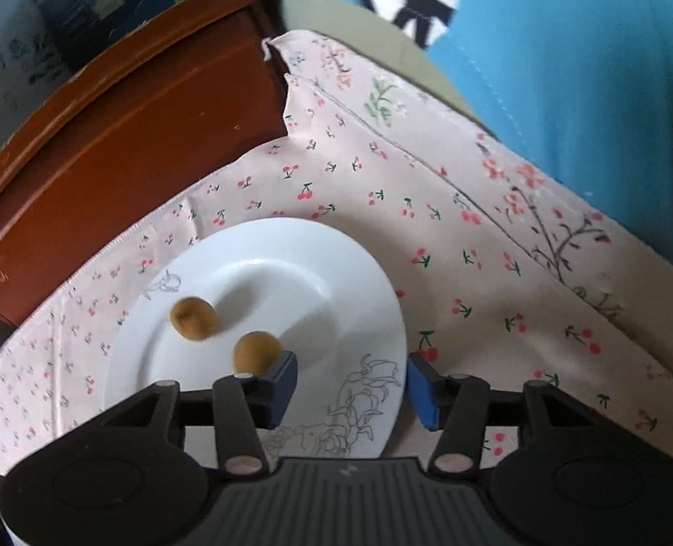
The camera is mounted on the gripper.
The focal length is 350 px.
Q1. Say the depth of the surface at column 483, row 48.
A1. 88 millimeters

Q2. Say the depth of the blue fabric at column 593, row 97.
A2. 65 millimeters

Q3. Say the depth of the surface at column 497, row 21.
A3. 76 millimeters

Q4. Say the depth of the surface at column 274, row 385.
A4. 101 millimeters

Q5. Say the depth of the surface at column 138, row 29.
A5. 194 millimeters

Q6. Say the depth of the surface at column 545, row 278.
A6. 126 millimeters

